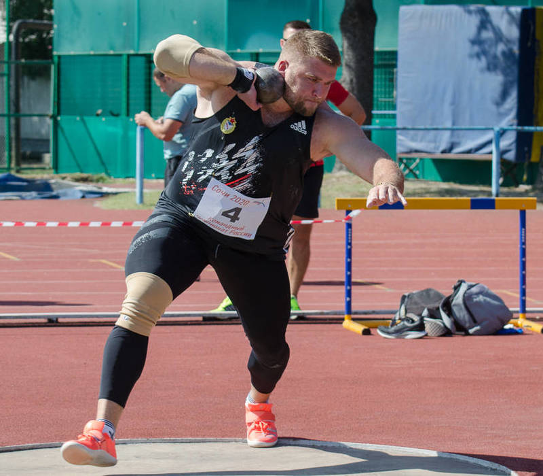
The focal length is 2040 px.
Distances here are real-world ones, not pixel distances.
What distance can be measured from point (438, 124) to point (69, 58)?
14.1 m

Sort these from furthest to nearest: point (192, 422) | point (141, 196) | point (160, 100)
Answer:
point (160, 100), point (141, 196), point (192, 422)

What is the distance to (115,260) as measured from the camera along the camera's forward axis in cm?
2547

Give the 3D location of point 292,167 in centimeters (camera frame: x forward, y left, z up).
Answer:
(873, -9, 30)

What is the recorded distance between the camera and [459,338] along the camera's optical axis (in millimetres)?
15898

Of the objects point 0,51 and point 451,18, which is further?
point 0,51

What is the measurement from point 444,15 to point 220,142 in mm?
37660

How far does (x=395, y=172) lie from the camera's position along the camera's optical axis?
327 inches

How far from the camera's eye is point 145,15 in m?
55.2

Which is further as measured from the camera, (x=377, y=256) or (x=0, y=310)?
(x=377, y=256)

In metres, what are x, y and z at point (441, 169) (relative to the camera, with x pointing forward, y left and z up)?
(51.56, -4.29, 1.72)

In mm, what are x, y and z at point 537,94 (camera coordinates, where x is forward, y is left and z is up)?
(45687, -5962, 3213)

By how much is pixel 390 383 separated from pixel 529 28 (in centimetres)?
3261

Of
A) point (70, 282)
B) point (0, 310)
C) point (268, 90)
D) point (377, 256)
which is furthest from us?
point (377, 256)

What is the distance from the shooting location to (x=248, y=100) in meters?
8.53

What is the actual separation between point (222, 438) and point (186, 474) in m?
1.36

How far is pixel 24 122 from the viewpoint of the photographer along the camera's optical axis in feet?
256

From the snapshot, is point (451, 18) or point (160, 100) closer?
point (451, 18)

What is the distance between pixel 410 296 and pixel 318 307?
248 centimetres

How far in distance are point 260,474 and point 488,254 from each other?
18539mm

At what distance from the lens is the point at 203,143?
8.72m

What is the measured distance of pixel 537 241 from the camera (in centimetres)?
2955

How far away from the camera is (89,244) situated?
28625mm
